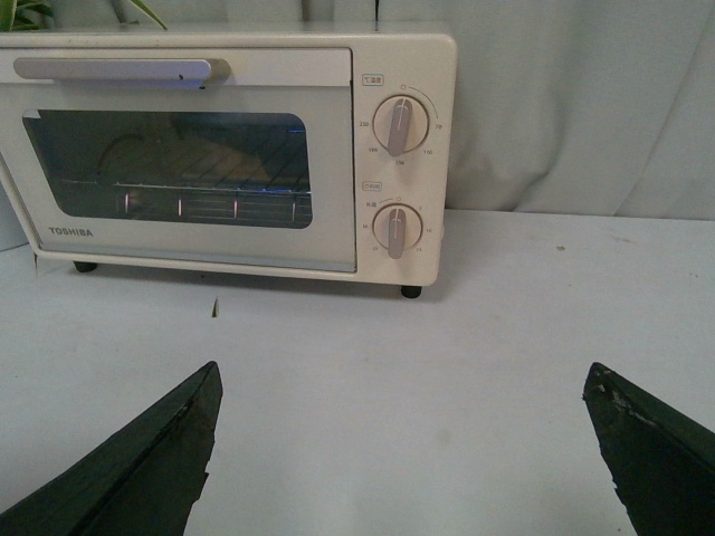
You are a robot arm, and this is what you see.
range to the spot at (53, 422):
27.9 cm
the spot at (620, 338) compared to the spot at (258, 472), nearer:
The spot at (258, 472)
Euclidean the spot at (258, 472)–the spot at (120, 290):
24.5 cm
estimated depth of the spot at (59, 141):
35.2 cm
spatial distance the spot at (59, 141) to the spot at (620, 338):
47.5 cm
